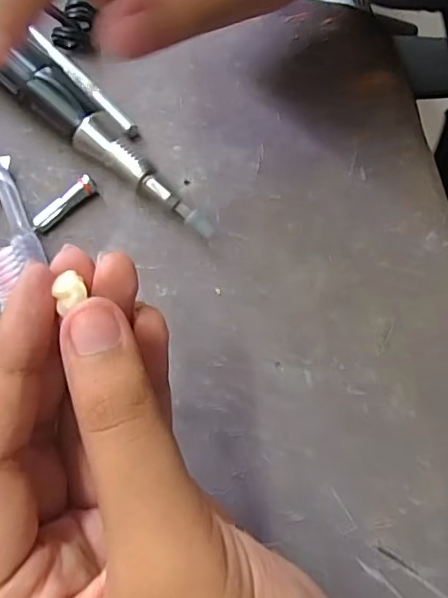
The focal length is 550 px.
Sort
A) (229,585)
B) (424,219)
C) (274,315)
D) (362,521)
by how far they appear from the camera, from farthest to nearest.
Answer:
(424,219), (274,315), (362,521), (229,585)

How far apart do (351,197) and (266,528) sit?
5.14 inches

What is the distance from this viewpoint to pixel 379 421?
20.3cm

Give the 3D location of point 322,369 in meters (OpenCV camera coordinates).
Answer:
(0.035, 0.023, 0.209)

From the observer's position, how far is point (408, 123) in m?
0.257

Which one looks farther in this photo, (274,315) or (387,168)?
(387,168)

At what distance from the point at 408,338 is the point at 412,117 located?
112 millimetres

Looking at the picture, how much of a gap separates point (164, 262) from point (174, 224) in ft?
0.059

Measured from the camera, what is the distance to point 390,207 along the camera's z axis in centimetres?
23.8

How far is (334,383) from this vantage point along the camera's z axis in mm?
207

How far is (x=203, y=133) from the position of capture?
24.5 cm

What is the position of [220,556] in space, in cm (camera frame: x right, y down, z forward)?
(-0.1, 4.6, 11.7)

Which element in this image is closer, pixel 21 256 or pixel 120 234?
pixel 21 256

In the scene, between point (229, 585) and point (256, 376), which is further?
point (256, 376)

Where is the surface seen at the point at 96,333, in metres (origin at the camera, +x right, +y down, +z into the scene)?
(-0.029, 0.007, 0.127)

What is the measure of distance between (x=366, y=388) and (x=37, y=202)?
14.7 centimetres

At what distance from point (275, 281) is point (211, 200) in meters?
0.044

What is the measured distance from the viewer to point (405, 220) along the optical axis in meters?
0.236

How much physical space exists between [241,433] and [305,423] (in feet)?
0.073

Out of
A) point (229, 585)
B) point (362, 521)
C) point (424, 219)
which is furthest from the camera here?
point (424, 219)

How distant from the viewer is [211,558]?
4.55 inches

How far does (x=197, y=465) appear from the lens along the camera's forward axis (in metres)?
0.192

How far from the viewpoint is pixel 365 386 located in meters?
0.207
